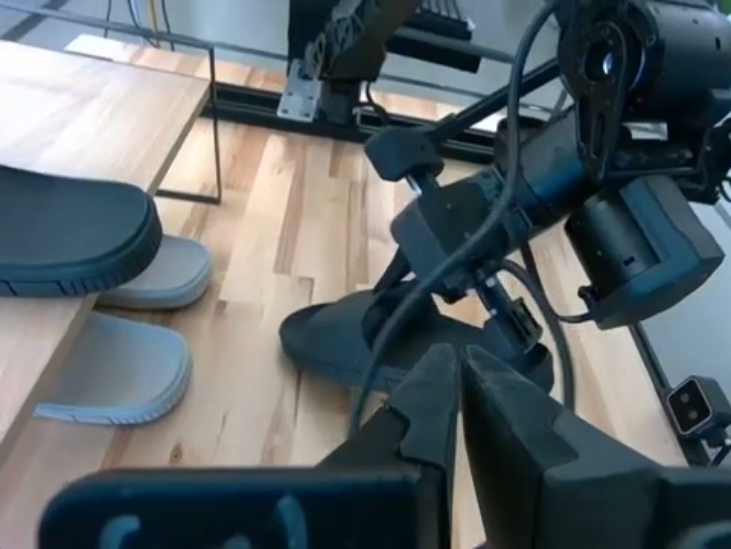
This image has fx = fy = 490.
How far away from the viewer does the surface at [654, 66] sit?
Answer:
I'd say 21.7 centimeters.
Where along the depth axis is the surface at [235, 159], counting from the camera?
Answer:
64.7 centimeters.
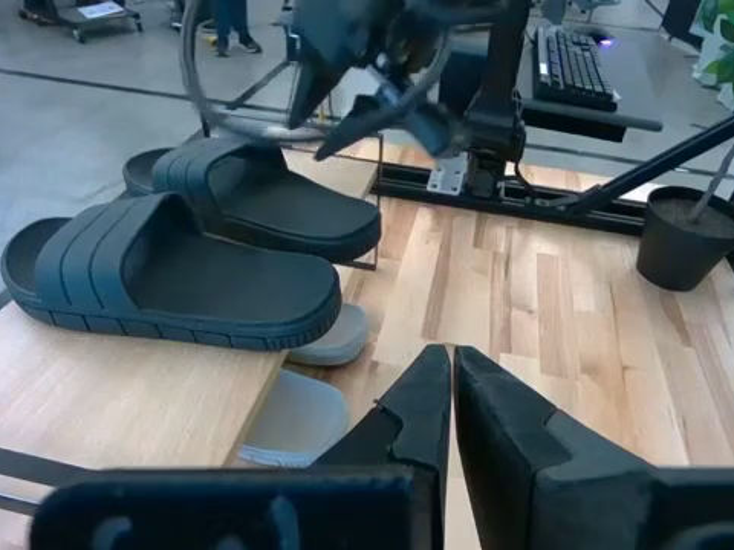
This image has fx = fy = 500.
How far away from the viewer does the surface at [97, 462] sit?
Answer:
I'd say 26.4 centimeters.
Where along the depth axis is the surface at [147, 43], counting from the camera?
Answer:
385.1 centimeters.
